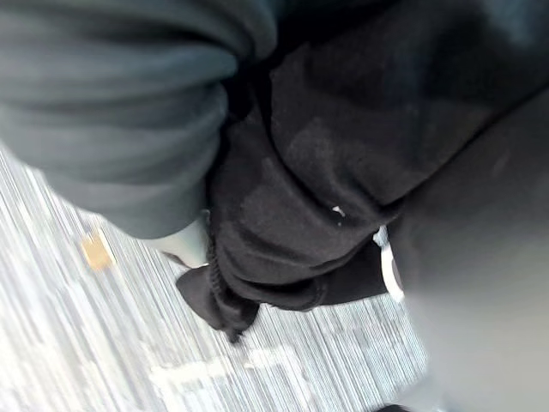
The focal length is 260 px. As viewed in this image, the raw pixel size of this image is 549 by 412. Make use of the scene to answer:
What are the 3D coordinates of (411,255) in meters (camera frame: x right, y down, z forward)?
(0.055, 0.015, 0.099)

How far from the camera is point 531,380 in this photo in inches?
3.74

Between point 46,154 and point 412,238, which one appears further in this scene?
point 412,238

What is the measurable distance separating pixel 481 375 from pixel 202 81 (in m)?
0.163

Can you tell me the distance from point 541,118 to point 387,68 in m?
0.057

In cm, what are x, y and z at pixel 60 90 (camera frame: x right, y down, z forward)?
(-4.3, -2.6, 5.4)

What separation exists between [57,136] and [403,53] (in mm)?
90

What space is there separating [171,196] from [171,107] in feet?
0.088

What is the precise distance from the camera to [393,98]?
68 millimetres

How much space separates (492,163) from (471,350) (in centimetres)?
9.4

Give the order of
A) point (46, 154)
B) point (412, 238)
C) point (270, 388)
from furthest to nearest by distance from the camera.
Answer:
point (270, 388)
point (412, 238)
point (46, 154)

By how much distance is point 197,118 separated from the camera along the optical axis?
70 millimetres

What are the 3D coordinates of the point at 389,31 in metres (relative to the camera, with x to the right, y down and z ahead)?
(0.032, -0.049, 0.068)

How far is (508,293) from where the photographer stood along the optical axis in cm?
7.2

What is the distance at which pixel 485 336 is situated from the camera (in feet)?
0.351

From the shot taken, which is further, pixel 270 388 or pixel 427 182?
pixel 270 388

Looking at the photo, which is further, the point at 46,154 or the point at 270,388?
the point at 270,388

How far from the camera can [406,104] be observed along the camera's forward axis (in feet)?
0.243

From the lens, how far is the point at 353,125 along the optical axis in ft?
0.233

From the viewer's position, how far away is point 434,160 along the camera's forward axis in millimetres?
75

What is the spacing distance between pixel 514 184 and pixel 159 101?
0.092 metres

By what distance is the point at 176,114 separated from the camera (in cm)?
6.7

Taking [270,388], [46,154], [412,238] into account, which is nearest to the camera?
[46,154]
